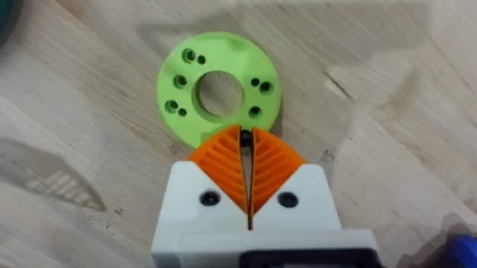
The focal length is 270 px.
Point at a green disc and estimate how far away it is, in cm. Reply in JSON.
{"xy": [212, 51], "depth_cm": 18.3}
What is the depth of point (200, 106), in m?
0.206
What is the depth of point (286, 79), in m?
0.207
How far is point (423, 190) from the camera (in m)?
0.231
